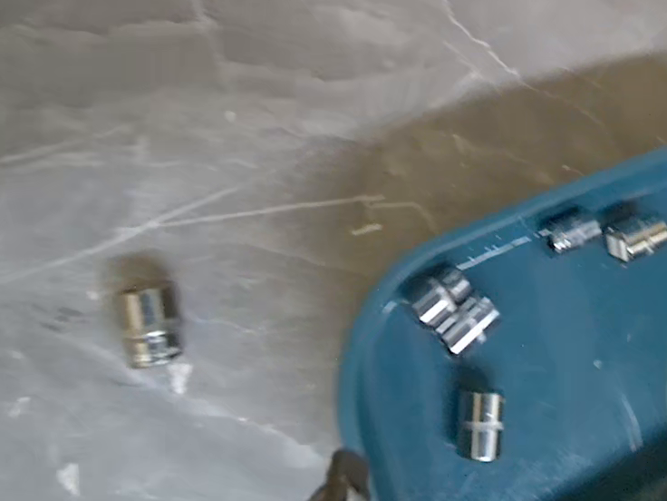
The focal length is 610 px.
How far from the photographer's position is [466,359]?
268 millimetres

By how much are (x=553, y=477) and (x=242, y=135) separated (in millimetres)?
194

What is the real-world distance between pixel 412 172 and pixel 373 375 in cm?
8.2

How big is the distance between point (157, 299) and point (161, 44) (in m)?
0.094

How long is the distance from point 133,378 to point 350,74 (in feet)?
0.448

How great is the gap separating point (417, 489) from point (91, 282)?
0.145 metres

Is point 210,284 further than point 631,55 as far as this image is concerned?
No

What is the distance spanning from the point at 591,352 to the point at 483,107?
121mm

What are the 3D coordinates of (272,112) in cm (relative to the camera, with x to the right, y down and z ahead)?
(-2.3, -5.4, 26.9)

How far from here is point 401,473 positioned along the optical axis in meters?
0.264

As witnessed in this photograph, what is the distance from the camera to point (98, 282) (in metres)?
0.262

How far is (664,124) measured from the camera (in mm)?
286

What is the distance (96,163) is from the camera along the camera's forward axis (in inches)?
10.38

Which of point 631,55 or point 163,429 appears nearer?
point 163,429

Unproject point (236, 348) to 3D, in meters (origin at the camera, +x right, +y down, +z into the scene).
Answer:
(-0.033, 0.034, 0.265)

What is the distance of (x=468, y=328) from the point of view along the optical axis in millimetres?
255

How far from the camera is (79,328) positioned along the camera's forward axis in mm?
261

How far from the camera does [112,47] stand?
265mm

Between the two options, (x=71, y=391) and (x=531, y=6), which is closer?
(x=71, y=391)

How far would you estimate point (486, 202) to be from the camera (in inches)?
10.87

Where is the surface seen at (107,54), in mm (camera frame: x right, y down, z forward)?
(-81, -72, 265)
